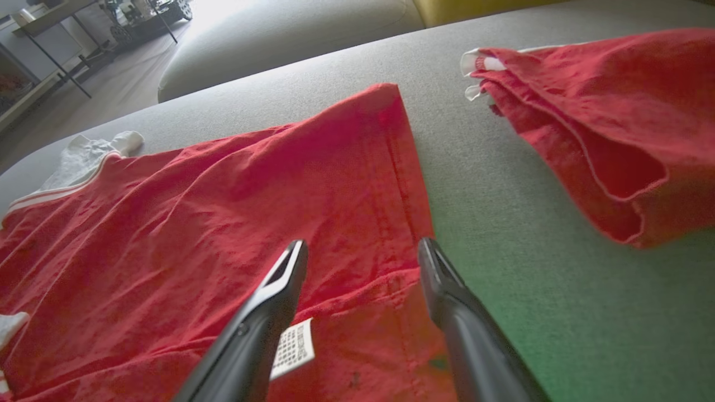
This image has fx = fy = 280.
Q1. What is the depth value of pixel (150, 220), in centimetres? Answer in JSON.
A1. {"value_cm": 20.1}

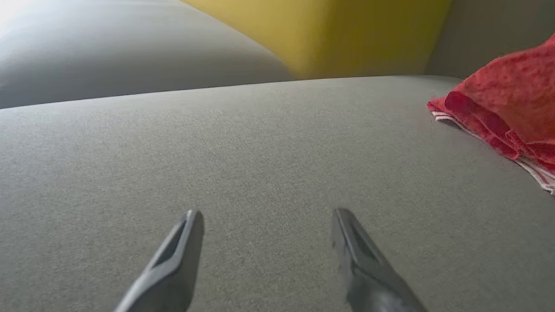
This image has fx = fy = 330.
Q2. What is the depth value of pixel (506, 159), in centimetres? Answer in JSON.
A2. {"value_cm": 32.2}

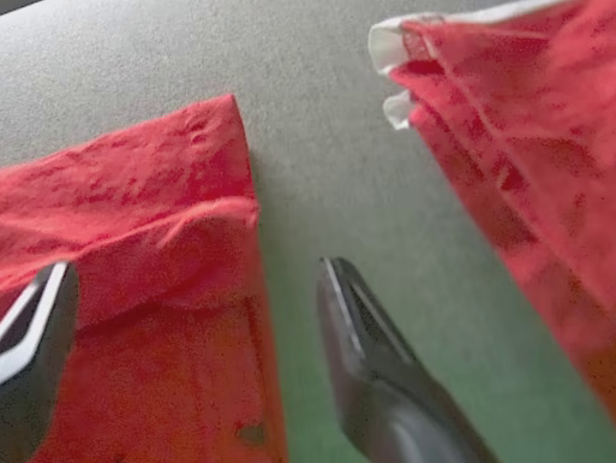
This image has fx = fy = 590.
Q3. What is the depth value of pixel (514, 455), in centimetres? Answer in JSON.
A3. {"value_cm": 15.3}

